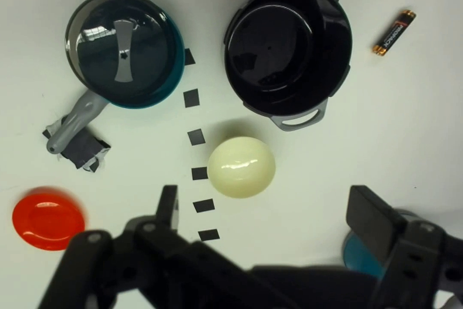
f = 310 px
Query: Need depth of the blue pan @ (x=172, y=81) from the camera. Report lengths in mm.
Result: approx. 349 mm
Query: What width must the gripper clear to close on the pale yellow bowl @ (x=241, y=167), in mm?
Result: approx. 83 mm
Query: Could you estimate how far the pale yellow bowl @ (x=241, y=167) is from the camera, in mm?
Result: approx. 392 mm
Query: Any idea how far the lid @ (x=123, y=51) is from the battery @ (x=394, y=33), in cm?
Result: approx. 28.8 cm
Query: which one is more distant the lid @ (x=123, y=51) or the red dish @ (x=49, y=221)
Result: the red dish
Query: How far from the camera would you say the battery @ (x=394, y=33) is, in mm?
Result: approx. 335 mm
